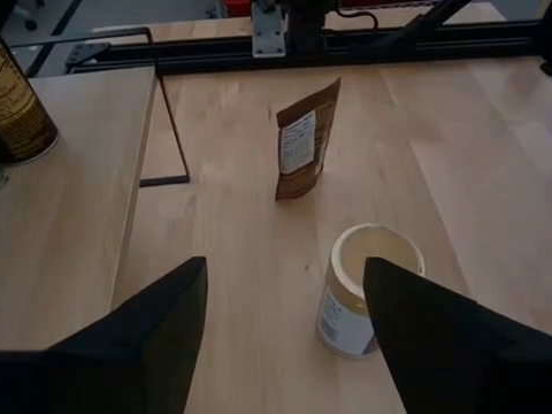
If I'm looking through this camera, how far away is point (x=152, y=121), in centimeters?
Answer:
Approximately 50.4 centimeters.
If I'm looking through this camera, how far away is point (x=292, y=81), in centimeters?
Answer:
Approximately 56.0 centimeters.
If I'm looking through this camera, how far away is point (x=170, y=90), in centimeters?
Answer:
Approximately 55.0 centimeters.
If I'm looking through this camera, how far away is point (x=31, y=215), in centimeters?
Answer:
Approximately 21.7 centimeters.
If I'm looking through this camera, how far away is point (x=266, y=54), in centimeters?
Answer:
Approximately 56.7 centimeters.
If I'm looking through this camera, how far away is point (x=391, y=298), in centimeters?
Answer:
Approximately 9.1 centimeters.
